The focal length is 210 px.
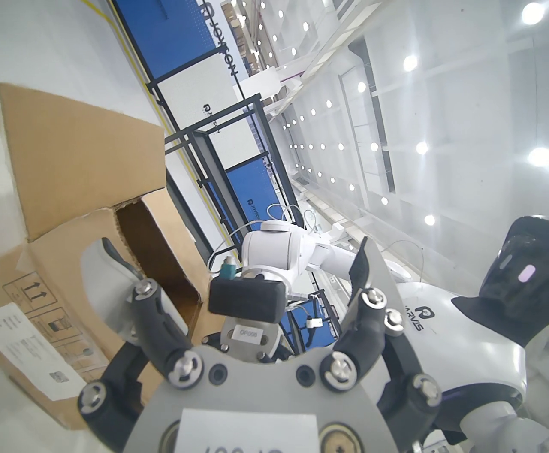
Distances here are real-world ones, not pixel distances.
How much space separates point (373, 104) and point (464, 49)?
2.394 m

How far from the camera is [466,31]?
9.728ft

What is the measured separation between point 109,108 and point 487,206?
19.952 feet

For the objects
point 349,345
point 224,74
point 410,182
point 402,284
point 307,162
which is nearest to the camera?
point 349,345

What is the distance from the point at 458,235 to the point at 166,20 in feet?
21.452

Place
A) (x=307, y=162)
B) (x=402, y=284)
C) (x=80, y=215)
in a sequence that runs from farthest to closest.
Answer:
(x=307, y=162)
(x=402, y=284)
(x=80, y=215)

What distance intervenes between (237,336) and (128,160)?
27.2 centimetres

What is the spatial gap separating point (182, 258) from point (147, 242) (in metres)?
0.081

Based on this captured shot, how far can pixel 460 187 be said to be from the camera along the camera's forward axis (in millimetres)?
4109

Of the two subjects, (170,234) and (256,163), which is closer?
(170,234)

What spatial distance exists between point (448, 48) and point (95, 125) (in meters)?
5.791

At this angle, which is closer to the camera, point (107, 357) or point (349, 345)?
point (349, 345)

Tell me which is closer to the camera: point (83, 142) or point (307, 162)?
point (83, 142)

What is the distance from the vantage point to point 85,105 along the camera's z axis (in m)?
0.191

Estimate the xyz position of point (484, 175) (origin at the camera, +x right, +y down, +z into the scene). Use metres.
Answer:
(4.238, -1.047, 3.607)

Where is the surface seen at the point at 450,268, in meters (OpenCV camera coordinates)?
(4.592, 0.943, 4.783)

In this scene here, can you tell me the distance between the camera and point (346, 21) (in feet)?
14.313

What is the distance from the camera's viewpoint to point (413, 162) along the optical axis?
495.7 cm

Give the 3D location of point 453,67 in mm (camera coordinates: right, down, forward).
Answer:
(3564, -3034, 3434)

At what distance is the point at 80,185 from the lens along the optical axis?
0.655ft

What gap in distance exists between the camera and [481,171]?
11.927ft

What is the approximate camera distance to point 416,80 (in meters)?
4.180

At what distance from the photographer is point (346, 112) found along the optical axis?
6.239m
